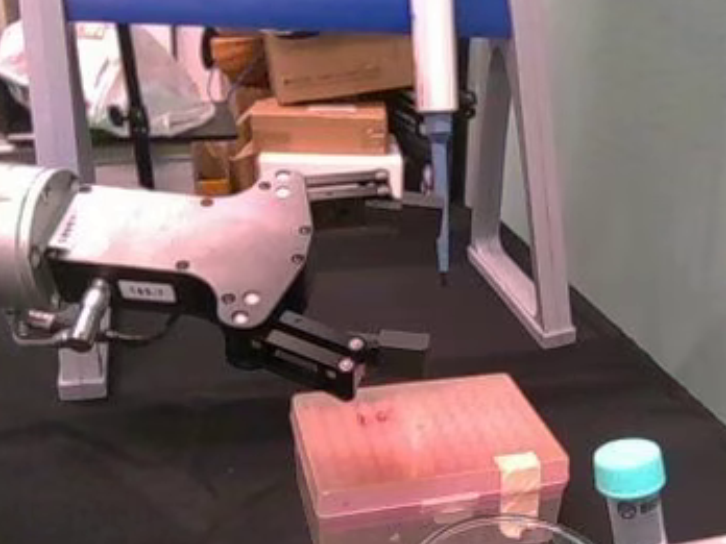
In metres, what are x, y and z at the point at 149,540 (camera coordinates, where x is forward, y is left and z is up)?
(0.387, 0.100, -0.126)

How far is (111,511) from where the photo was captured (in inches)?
15.97

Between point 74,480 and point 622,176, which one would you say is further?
point 622,176

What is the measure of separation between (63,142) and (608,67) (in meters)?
1.014

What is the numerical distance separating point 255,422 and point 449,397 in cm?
12.7

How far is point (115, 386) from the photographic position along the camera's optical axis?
508 mm

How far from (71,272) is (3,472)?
169mm

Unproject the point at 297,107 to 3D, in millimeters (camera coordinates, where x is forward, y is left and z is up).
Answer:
(1919, 144, 369)

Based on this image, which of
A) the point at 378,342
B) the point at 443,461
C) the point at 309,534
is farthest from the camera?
the point at 309,534

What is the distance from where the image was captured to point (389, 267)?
27.10 inches

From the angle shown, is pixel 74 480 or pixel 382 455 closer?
pixel 382 455

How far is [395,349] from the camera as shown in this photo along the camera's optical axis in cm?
29.4

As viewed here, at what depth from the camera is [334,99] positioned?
1.912m

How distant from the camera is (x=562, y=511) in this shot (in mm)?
413

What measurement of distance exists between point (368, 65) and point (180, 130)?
0.693 metres

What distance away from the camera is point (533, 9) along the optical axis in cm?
51.9

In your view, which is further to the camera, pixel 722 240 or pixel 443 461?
pixel 722 240

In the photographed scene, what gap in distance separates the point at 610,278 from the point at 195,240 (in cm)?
110.3

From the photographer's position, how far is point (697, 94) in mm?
1067

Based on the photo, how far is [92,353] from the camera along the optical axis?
19.41 inches

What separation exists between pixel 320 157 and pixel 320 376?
1587mm

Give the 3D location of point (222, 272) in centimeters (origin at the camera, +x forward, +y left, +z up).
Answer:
(31.3, 5.2, -0.1)

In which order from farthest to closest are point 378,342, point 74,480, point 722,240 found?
point 722,240 > point 74,480 > point 378,342
